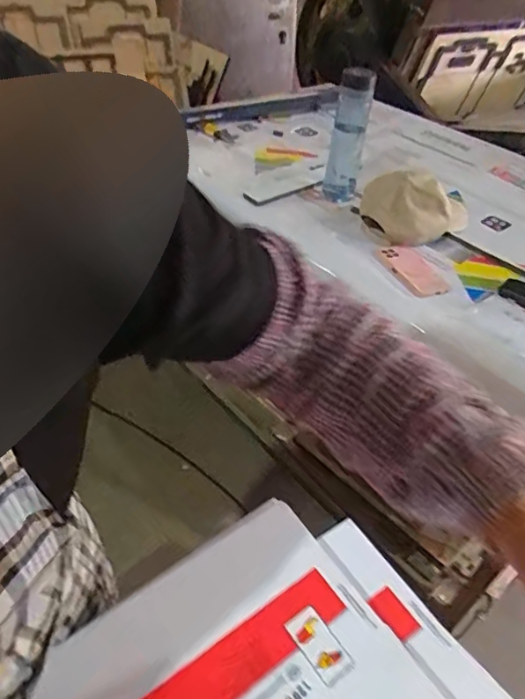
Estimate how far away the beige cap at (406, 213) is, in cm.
111.6
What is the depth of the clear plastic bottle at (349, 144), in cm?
120.1
